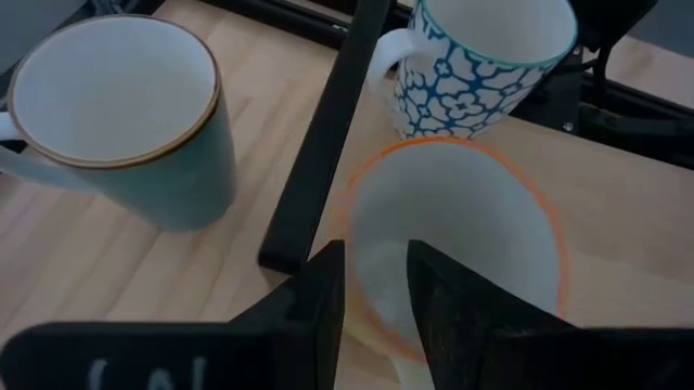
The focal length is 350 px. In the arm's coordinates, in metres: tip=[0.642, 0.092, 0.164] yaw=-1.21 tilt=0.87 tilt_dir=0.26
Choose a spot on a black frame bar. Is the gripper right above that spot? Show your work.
Black frame bar: pixel (320, 134)
Spot straight below the gripper: (336, 336)
Error right in the image ≈ -0.022 m
Error up in the image ≈ 0.030 m
Image right, in the arm's axes = (cos(yaw), sin(yaw)) = (cos(-1.21), sin(-1.21)) = (0.353, -0.936)
Image up, in the arm's axes = (-sin(yaw), cos(yaw)) = (0.936, 0.353)
Move = error right · image right + error up · image up = -0.022 · (0.353, -0.936) + 0.030 · (0.936, 0.353) = (0.020, 0.031) m
New position = tip + move = (0.642, 0.092) + (0.020, 0.031) = (0.662, 0.123) m
Distance to move = √(0.020² + 0.031²) = 0.037 m
Lined up (within 0.02 m)? 0.037 ≥ 0.02, so no
